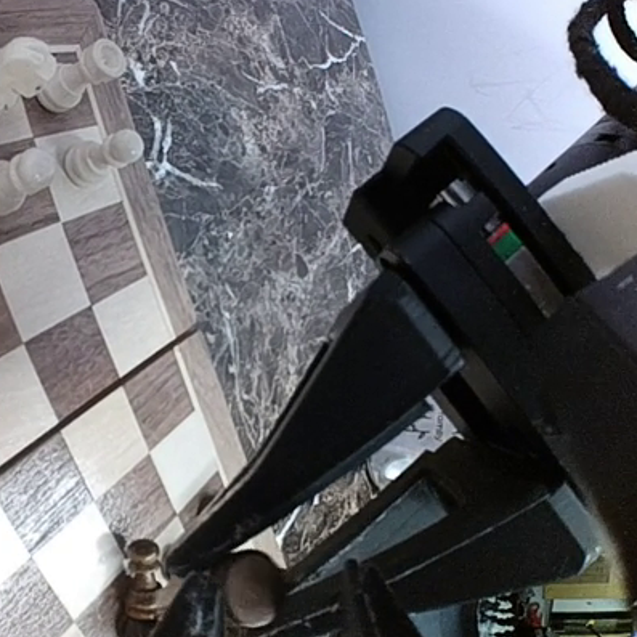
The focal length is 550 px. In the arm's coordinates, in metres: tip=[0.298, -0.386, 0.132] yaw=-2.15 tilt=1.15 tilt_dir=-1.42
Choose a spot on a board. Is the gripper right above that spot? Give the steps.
Board: at (0, 409)
Spot straight below the gripper: (10, 527)
Gap right in the image ~ -0.004 m
Gap up in the image ~ 0.035 m
Image right, in the arm's axes = (cos(yaw), sin(yaw)) = (cos(-2.15), sin(-2.15)) = (-0.547, -0.837)
Image up, in the arm's axes = (-sin(yaw), cos(yaw)) = (0.837, -0.547)
Move = gap right * image right + gap up * image up = -0.004 * (-0.547, -0.837) + 0.035 * (0.837, -0.547) = (0.031, -0.016) m
Target = tip + move = (0.298, -0.386) + (0.031, -0.016) = (0.329, -0.402) m
Length of the move = sqrt(0.031**2 + (-0.016)**2) = 0.035 m
Lined up (within 0.02 m)? 0.035 >= 0.02, so no
